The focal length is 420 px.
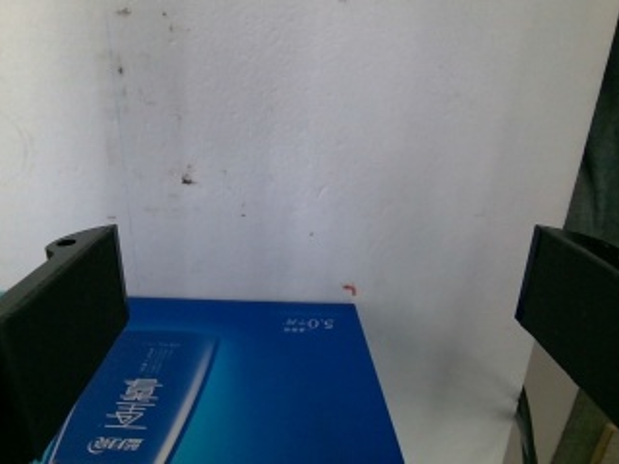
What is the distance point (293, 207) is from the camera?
0.284 metres

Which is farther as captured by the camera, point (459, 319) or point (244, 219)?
point (459, 319)

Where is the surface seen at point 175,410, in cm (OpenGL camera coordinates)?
(-6.5, -8.6, -19.8)

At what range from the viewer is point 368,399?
21.8 cm

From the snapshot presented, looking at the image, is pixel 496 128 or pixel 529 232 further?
pixel 529 232

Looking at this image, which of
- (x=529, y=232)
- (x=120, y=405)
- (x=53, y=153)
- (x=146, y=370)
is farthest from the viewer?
(x=529, y=232)

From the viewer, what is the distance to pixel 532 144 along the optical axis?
282 millimetres

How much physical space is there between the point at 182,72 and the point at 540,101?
224 mm

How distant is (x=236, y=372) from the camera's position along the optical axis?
228 millimetres

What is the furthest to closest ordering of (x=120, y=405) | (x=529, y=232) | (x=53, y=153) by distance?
(x=529, y=232) > (x=53, y=153) > (x=120, y=405)

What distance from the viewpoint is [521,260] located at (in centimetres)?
31.1

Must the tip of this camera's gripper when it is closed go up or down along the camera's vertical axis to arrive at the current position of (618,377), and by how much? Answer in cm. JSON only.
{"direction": "down", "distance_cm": 1.8}

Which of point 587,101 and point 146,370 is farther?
point 587,101

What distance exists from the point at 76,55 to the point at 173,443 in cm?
22.3

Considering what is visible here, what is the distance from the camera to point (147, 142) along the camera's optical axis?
26.2cm

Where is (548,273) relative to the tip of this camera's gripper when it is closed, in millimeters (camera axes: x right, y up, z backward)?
(48, -1, 21)

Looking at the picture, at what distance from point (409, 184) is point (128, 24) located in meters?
0.200

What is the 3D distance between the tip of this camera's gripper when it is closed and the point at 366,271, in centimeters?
19.5

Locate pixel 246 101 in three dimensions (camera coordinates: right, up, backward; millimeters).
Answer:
(-39, 81, -259)

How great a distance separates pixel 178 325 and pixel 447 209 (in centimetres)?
19.6

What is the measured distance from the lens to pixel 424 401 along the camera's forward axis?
0.348 meters

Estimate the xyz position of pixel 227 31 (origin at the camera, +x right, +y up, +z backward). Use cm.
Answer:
(-4.9, 11.8, -24.4)

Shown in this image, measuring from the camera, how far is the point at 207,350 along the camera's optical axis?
24.4 cm

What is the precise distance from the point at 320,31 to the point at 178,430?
22.7 centimetres

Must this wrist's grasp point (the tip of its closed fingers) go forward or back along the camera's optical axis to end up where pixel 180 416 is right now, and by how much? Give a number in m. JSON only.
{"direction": "forward", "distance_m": 0.081}

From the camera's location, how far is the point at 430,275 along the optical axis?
0.310 m

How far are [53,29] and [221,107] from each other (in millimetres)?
106
